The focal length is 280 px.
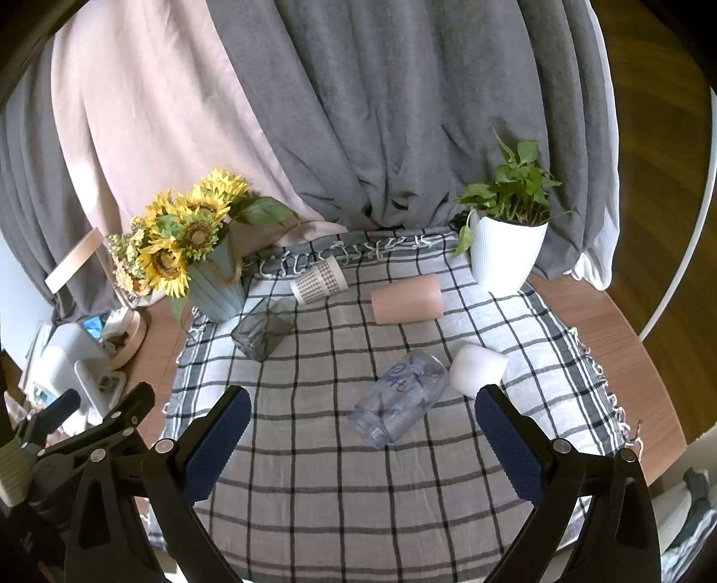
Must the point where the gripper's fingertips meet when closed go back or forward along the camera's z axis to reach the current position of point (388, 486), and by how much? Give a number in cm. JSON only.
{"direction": "forward", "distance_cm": 14.2}

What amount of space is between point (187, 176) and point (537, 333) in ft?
2.36

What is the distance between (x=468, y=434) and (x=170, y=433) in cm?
44.9

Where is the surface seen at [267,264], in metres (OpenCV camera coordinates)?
(-0.208, -0.096, 0.578)

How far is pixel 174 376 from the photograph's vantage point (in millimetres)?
425

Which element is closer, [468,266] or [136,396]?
[136,396]

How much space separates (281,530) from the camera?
0.24 metres

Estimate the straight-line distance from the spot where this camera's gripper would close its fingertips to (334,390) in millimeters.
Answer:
261

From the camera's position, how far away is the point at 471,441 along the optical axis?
294 millimetres

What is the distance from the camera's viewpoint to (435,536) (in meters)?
0.22

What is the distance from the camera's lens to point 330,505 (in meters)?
0.26

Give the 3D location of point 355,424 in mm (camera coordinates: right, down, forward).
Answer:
(-8, 130, 292)

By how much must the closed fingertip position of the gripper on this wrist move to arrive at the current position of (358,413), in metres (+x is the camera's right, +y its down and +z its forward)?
(-0.005, 0.080, 0.162)

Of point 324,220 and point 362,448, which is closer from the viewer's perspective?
point 362,448

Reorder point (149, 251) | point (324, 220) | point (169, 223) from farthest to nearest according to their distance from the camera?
point (324, 220), point (169, 223), point (149, 251)

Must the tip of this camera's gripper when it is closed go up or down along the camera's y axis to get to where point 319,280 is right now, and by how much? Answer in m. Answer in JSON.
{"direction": "up", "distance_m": 0.086}

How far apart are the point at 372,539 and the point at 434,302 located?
33.2 cm

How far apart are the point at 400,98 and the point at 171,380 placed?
640mm

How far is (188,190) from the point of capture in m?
0.45

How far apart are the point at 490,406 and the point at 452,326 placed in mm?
351

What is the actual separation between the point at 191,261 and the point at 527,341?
53.0 cm

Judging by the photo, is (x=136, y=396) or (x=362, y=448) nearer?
(x=136, y=396)

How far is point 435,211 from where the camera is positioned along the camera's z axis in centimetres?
54.2

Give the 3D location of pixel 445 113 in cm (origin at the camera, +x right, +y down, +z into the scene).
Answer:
(16.0, -37.7, 41.9)

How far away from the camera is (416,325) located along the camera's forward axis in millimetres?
442

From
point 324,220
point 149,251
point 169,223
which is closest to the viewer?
point 149,251

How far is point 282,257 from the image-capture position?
22.80 inches
